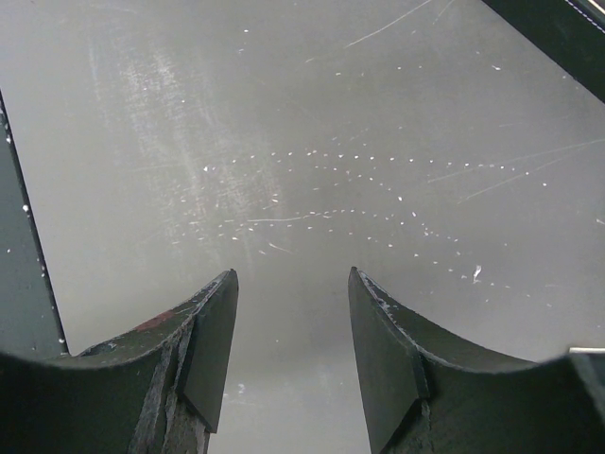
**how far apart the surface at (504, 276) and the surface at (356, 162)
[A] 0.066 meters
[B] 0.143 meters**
[B]

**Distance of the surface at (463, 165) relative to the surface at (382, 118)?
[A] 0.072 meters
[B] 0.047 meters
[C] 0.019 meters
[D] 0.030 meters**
[A]

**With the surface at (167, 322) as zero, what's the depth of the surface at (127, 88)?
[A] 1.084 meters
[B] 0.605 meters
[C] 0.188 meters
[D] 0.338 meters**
[C]

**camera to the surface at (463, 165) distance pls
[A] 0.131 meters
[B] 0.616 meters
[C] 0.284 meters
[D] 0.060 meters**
[C]

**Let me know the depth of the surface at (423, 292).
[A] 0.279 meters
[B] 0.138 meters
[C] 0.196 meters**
[A]

